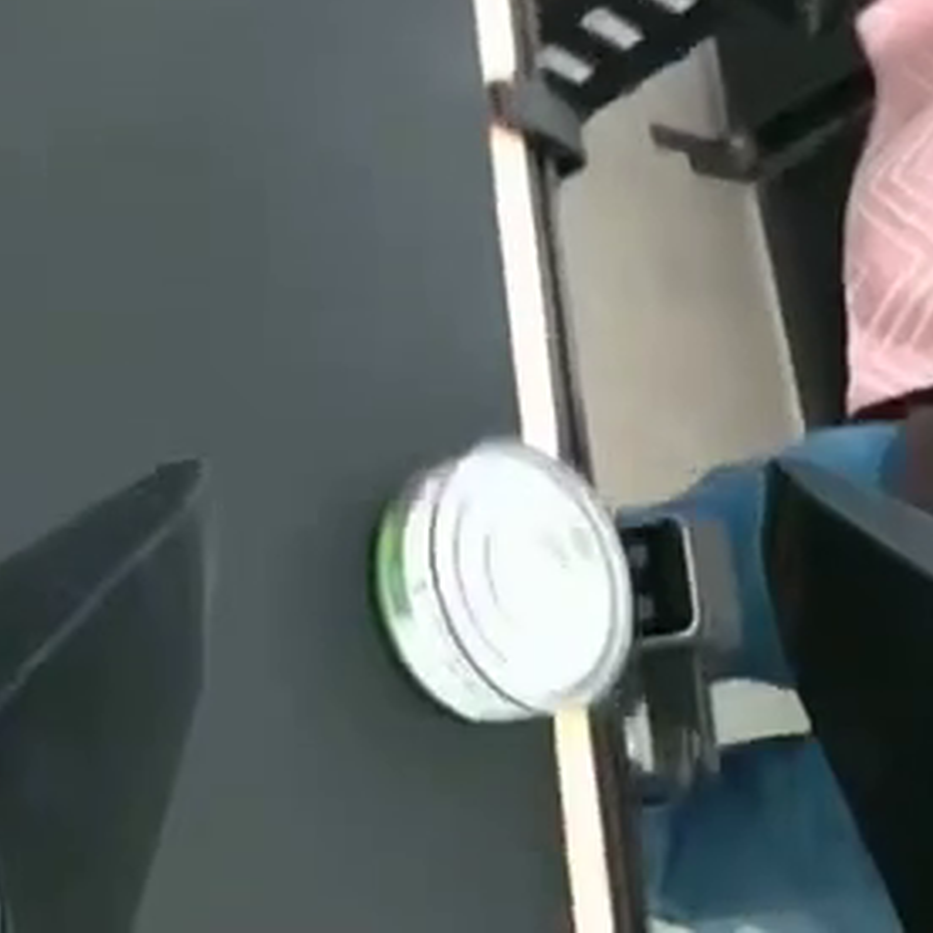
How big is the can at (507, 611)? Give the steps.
Actual size ≈ 7.9 cm
Edge pixels: (468, 454), (533, 713)
Size in pixels = sqrt((533 - 468)^2 + (713 - 454)^2) = 267 px
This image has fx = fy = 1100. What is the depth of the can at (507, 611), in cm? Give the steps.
Distance from the camera = focal length * actual size / size in pixels = 1100 * 7.9 / 267 = 32.5 cm
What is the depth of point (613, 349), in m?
1.744
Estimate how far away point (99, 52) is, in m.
0.354
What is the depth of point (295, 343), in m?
0.361
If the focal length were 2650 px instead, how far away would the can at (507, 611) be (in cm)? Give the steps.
Distance from the camera = focal length * actual size / size in pixels = 2650 * 7.9 / 267 = 78.4 cm
